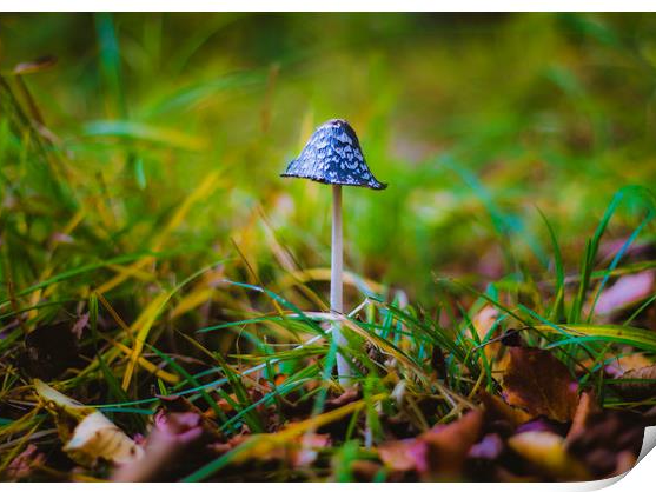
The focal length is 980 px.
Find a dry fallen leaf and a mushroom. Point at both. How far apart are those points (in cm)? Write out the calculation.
Dry fallen leaf: pixel (86, 430), depth ≈ 46.9 cm
Mushroom: pixel (336, 171), depth ≈ 45.6 cm
Offset across the image ≈ 17.2 cm
Depth offset = 46.9 - 45.6 = 1.3 cm
Distance = √(offset across the image² + depth offset²) = √(17.2² + 1.3²) = 17.2 cm
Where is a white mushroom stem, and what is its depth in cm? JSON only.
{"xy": [337, 281], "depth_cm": 47.9}
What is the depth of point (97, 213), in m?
0.658
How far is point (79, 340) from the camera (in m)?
0.537
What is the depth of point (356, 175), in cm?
45.9
